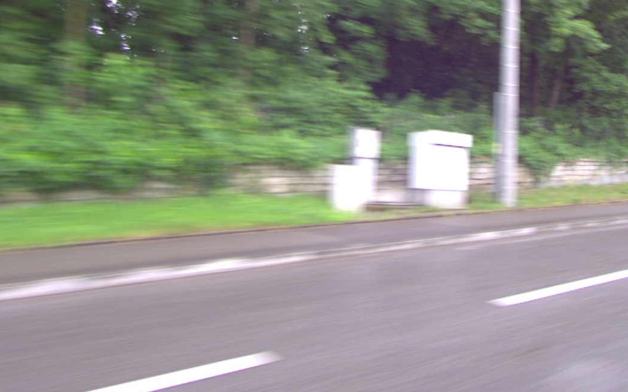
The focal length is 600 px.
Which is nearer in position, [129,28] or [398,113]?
[129,28]

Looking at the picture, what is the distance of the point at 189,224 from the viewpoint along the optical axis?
34.7 feet

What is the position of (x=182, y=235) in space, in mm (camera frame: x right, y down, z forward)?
(-2159, 630, 10352)

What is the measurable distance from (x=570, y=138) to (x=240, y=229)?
15.4m

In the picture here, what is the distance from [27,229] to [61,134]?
99.1 inches

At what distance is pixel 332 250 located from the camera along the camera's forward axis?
9.01 meters

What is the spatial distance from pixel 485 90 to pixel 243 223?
1680 cm

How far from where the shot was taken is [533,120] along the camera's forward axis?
2060 cm

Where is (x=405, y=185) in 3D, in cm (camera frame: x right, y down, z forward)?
(244, -27, 1566)

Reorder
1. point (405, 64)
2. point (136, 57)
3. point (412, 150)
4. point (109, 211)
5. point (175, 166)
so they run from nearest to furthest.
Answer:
1. point (109, 211)
2. point (175, 166)
3. point (136, 57)
4. point (412, 150)
5. point (405, 64)

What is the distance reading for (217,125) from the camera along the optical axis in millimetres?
13444

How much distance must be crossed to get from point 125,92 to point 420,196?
289 inches

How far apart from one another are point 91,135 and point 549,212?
10.4 metres

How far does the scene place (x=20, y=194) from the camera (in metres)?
11.0

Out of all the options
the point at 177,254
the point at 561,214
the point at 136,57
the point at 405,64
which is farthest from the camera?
the point at 405,64

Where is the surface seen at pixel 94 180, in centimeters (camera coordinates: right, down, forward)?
(-397, -30, 1142)

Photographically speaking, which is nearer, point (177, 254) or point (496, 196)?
point (177, 254)

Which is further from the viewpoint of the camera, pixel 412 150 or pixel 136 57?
pixel 412 150

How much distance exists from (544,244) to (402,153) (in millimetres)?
5847

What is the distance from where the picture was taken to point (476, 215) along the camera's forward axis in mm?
13440

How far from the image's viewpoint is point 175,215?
35.3ft

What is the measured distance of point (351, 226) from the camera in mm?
11657

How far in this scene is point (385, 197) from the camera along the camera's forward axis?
15.2 meters
